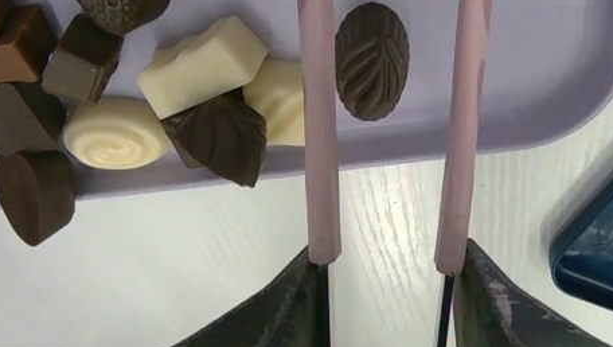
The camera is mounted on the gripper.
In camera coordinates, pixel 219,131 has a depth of 17.9 centimeters.
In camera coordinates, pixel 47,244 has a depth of 28.6 centimeters.
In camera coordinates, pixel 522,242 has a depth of 24.2 centimeters.
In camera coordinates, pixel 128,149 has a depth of 21.3 centimeters.
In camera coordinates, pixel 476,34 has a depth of 11.0 centimeters.
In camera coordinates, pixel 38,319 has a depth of 33.4 centimeters.
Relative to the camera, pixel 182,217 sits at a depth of 26.0 centimeters.
